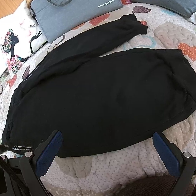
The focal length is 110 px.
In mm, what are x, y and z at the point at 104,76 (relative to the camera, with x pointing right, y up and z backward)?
(11, 38, -186)

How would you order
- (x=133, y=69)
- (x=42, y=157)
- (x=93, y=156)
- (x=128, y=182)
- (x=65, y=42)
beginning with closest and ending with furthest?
(x=42, y=157) < (x=128, y=182) < (x=93, y=156) < (x=133, y=69) < (x=65, y=42)

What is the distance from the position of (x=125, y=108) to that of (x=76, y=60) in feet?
0.512

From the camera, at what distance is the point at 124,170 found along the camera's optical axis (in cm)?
11.6

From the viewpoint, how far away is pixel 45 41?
1.529ft

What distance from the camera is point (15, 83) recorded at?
0.470 metres

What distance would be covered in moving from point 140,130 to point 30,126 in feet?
0.778

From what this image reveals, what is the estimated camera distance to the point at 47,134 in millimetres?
187

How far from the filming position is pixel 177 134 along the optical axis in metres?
0.108

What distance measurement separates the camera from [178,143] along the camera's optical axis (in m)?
0.104

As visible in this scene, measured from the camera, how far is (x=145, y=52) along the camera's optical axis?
0.169 metres

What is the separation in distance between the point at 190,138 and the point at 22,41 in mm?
716

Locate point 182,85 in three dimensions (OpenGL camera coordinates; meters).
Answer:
(0.114, 0.018, -0.115)

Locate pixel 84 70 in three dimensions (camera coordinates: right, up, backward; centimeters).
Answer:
(-2.8, 5.5, -21.7)

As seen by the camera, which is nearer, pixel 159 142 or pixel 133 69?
pixel 159 142

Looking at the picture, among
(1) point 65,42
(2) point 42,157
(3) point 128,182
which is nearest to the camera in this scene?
(2) point 42,157

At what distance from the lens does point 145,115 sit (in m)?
0.126

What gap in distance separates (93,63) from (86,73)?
28 millimetres

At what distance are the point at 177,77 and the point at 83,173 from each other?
200mm

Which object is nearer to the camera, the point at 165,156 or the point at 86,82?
the point at 165,156

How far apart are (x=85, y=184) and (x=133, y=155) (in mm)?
89

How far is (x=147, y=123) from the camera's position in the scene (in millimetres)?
121

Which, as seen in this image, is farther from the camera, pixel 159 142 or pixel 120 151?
pixel 120 151
